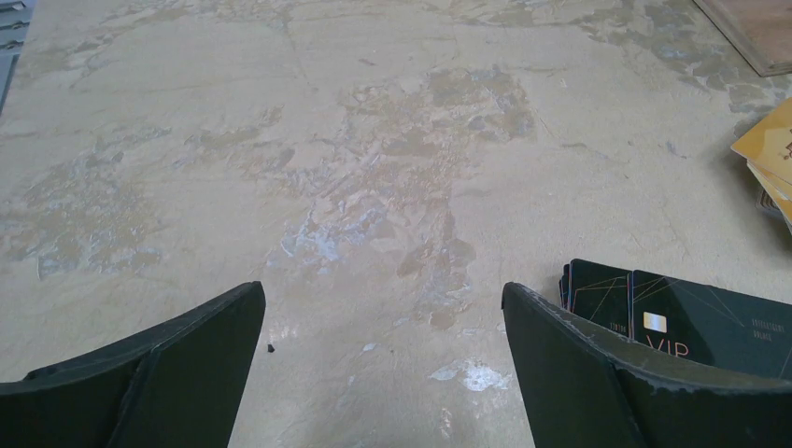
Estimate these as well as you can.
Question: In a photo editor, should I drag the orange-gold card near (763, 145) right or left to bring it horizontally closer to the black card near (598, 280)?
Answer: Left.

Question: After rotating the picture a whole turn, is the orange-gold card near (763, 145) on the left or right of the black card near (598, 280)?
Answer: Right.

